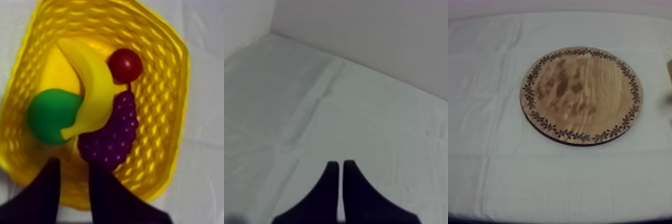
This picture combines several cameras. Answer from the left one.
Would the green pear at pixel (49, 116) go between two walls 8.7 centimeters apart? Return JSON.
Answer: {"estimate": true}
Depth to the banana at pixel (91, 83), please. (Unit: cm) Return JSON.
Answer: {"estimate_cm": 25.5}
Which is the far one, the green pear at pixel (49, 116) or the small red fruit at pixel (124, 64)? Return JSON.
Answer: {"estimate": "small red fruit"}
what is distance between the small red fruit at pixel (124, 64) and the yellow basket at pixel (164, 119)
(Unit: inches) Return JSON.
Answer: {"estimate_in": 3.3}
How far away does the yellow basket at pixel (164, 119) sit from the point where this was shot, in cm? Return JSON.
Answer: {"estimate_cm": 25.8}
